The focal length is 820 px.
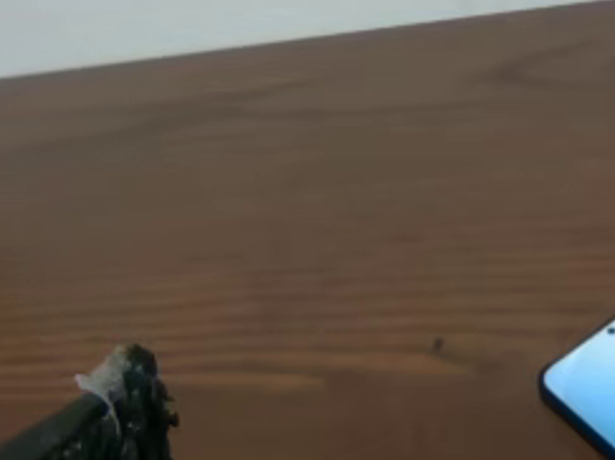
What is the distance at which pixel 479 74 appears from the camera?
514mm

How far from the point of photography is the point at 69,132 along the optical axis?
59.6 centimetres

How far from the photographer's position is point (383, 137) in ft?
1.575

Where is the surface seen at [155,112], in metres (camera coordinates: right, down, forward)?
(-0.100, -0.081, 0.589)

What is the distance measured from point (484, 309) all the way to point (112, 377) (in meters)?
0.260

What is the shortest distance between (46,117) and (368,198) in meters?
0.291

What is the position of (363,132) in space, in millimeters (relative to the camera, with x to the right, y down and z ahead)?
(34, -58, 492)

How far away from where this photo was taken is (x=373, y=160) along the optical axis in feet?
1.515

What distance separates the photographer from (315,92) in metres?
0.553

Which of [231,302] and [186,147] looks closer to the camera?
[231,302]

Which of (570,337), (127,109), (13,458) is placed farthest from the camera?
(127,109)

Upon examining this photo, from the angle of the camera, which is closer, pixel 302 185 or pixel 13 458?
pixel 13 458

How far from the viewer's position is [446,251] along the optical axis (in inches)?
14.97

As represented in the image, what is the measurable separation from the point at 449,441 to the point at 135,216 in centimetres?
24.7

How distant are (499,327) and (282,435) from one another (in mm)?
93

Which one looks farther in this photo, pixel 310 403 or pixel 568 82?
pixel 568 82

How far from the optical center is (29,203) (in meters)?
0.529

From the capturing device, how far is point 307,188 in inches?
18.05

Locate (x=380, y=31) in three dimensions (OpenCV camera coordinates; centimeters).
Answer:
(5.4, -14.8, 60.7)

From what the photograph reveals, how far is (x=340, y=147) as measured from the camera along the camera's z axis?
1.590 ft

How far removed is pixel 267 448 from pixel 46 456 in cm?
24.2

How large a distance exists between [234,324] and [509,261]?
0.125 m

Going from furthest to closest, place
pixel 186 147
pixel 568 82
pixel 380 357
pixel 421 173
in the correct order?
pixel 186 147 > pixel 568 82 > pixel 421 173 > pixel 380 357
